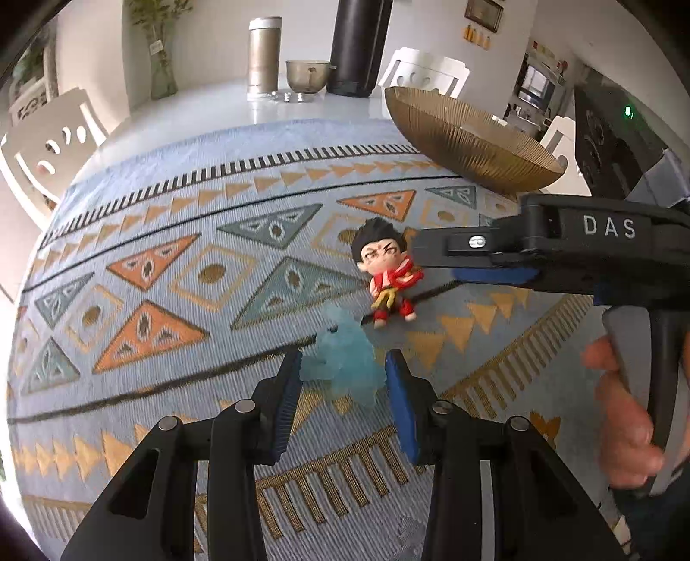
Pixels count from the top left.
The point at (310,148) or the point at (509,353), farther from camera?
The point at (310,148)
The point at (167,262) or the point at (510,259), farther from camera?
The point at (167,262)
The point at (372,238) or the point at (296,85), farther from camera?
The point at (296,85)
